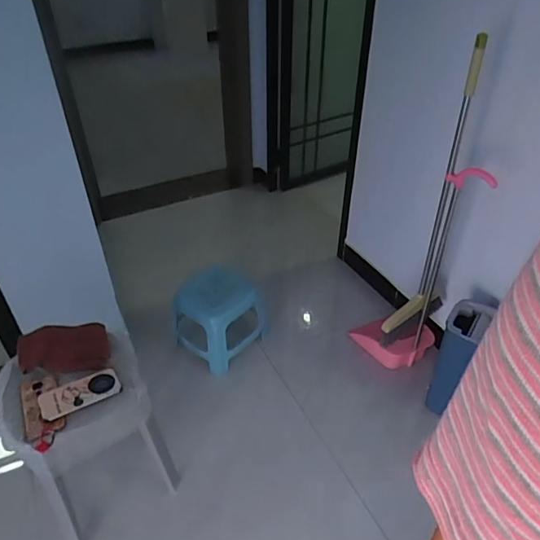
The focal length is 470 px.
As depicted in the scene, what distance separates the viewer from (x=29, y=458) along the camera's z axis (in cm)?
97.0

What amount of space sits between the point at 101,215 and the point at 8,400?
168.6cm

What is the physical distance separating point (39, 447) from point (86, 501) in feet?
1.29

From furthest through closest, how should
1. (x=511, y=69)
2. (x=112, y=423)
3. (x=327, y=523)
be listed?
(x=327, y=523)
(x=511, y=69)
(x=112, y=423)

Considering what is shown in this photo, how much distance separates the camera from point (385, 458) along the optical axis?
140.8cm

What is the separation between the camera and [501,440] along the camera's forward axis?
222 mm

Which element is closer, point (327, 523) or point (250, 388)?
point (327, 523)

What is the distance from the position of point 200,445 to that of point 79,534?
382 mm

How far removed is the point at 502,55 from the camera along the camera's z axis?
108.9 cm

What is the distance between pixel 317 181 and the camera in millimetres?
2848

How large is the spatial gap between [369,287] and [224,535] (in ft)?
3.57

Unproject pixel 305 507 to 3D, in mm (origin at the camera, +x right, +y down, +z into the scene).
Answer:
(100, 664, 1315)

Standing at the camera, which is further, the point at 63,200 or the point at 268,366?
the point at 268,366

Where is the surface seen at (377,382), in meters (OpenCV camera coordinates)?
(0.372, 0.389, 1.626)

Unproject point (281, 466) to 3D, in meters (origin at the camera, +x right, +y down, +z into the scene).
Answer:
(0.034, 0.586, 1.406)

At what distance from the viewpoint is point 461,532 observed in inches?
10.01

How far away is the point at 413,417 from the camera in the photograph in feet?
4.97

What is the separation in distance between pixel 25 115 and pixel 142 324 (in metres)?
0.77

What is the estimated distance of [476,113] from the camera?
111.3 centimetres

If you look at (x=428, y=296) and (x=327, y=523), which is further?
(x=428, y=296)

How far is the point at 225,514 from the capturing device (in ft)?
4.25

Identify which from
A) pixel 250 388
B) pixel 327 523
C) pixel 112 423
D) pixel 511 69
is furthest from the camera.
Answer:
pixel 250 388
